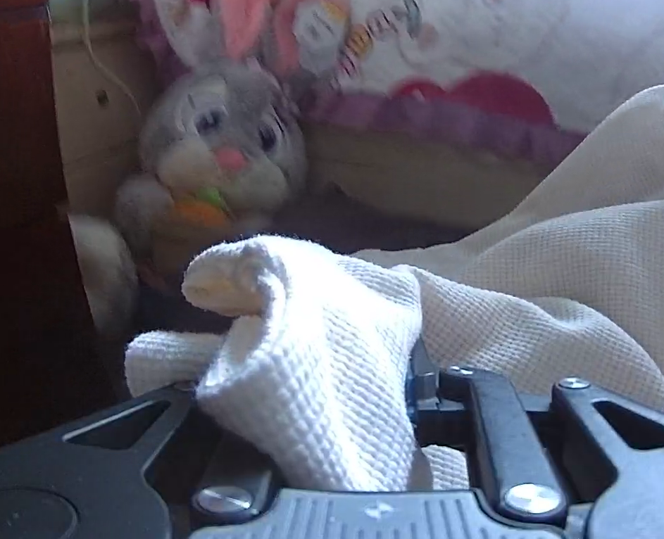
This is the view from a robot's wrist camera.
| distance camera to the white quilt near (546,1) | 20.1in. |
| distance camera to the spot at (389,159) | 26.5in. |
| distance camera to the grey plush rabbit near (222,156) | 22.6in. |
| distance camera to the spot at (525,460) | 2.8in. |
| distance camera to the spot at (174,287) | 21.0in. |
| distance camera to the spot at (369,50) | 23.8in. |
